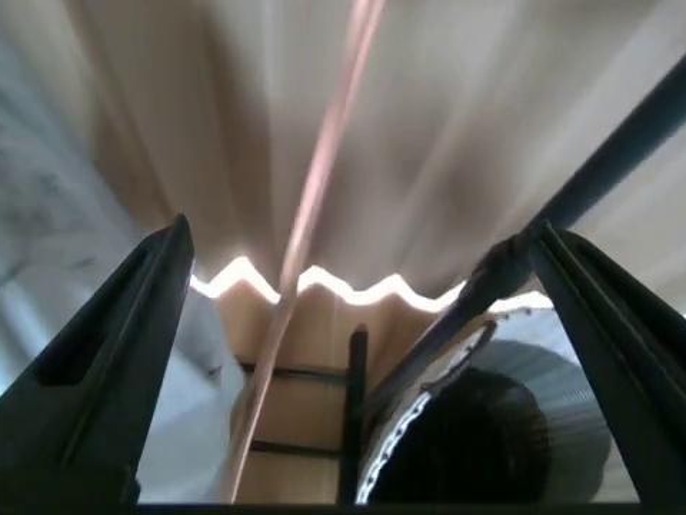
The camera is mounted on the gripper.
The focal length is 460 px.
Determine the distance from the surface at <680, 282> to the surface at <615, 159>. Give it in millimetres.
971 millimetres
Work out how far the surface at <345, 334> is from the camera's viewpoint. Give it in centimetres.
108.3 centimetres
